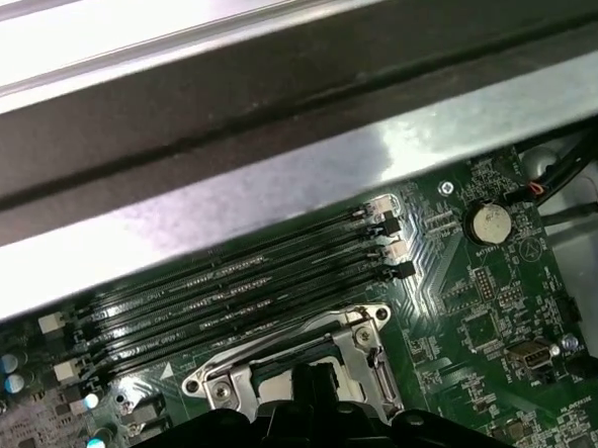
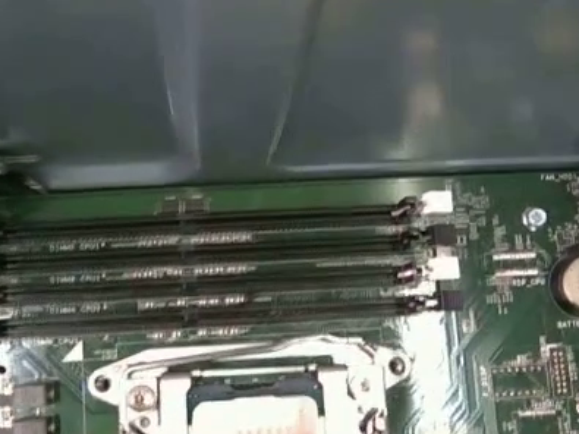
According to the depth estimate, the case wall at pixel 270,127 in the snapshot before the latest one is 41 mm from the camera.
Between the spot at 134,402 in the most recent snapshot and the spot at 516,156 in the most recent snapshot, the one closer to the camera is the spot at 134,402 in the most recent snapshot.
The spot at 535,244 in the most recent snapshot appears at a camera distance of 207 mm.
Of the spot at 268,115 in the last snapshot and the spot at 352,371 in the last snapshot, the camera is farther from the spot at 352,371 in the last snapshot.
